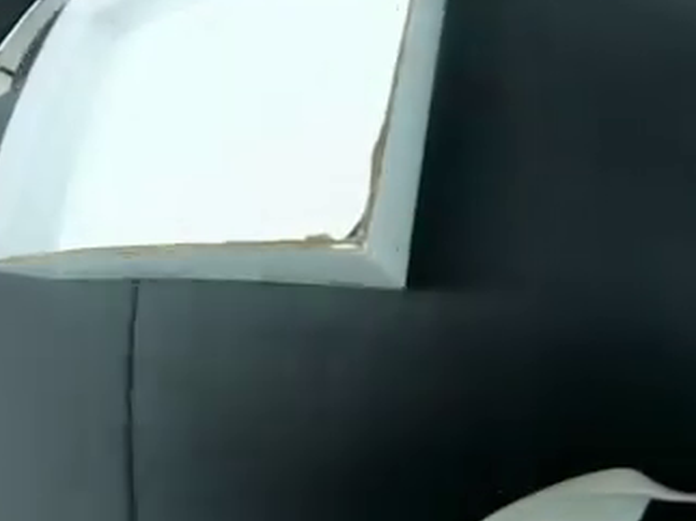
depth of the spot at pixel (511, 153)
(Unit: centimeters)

28.6

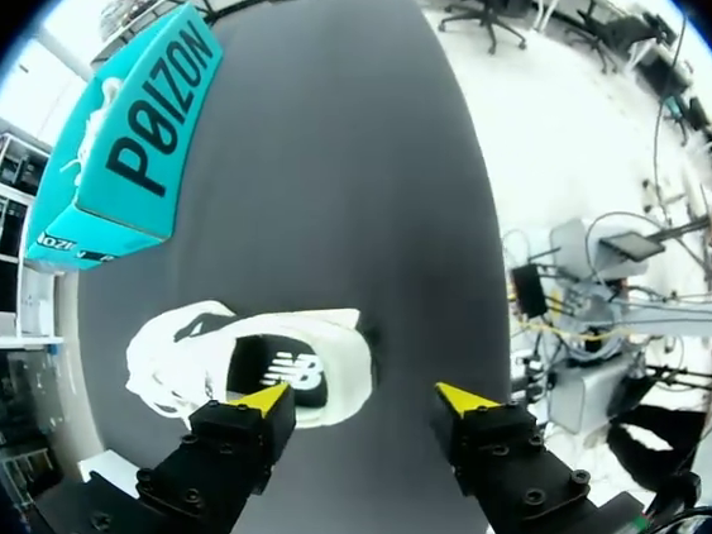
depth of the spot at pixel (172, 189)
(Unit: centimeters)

28.4

